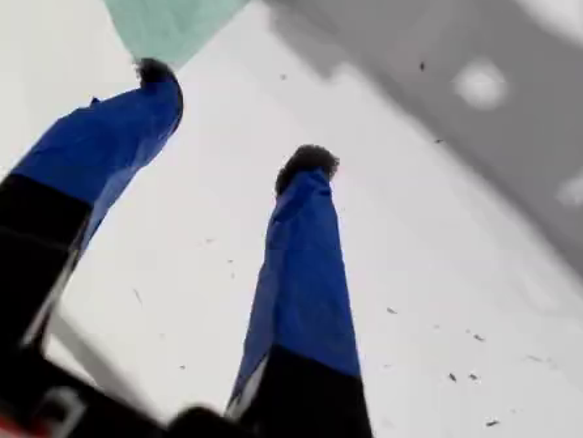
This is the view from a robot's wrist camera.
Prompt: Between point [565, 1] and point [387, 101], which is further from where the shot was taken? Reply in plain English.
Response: It would be point [387, 101].

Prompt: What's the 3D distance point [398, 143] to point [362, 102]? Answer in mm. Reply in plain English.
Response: Estimated: 17 mm.

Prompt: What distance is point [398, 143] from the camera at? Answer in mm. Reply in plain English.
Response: Depth: 203 mm.

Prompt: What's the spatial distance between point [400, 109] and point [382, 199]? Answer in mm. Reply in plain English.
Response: Somewhere around 35 mm.

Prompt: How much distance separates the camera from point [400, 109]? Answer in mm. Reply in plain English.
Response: 196 mm, roughly.

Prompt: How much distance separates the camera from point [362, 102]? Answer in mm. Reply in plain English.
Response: 202 mm or so.

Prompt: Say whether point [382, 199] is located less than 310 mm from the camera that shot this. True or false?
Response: True

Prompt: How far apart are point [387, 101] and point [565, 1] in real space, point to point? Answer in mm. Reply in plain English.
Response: Straight line: 57 mm.

